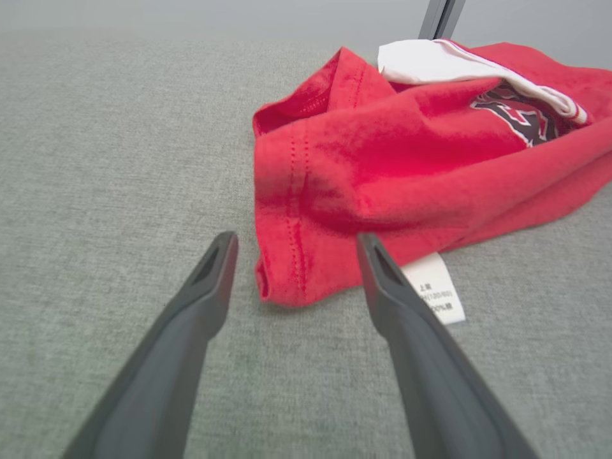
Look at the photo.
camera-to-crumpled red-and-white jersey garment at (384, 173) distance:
138mm
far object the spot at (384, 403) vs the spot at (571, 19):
the spot at (571, 19)
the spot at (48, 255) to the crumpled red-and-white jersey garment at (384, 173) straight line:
150mm
